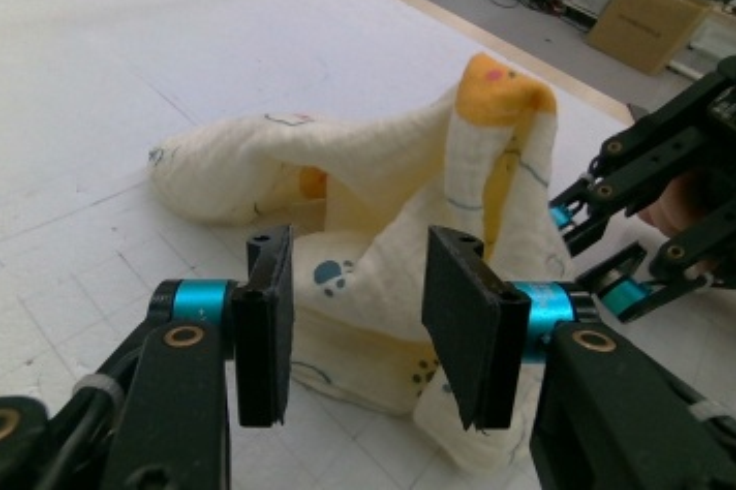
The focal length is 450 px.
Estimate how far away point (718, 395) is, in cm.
20.8
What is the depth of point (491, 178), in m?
0.136
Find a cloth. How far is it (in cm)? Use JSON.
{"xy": [218, 170], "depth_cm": 18.6}
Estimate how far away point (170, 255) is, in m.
0.193
